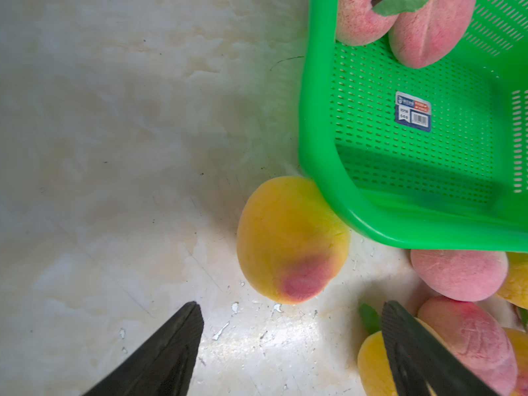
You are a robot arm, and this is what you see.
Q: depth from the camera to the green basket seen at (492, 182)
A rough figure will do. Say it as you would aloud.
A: thirty centimetres
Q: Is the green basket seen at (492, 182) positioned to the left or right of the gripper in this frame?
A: right
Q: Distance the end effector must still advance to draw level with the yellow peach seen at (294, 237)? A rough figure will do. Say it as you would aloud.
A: three centimetres
